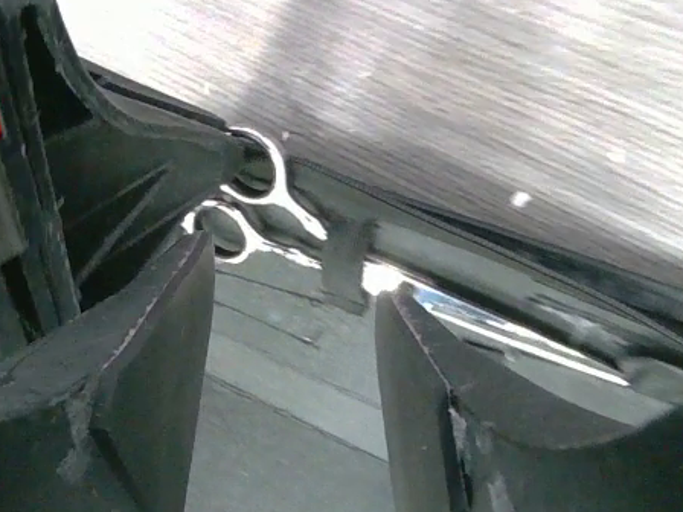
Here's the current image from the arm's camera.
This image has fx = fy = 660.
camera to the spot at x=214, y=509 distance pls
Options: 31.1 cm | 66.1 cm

31.1 cm

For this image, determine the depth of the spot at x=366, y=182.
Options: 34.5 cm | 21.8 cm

21.8 cm

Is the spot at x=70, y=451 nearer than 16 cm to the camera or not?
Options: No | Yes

Yes

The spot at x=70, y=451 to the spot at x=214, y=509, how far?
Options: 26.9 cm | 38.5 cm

26.9 cm

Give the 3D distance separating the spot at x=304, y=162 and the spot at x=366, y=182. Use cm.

2.2 cm

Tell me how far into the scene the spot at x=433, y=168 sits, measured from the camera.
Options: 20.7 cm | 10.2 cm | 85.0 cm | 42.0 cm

20.7 cm

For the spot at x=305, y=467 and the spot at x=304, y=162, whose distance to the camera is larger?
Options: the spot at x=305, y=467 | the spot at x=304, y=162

the spot at x=305, y=467

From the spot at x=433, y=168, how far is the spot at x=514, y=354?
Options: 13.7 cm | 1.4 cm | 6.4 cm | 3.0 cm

6.4 cm

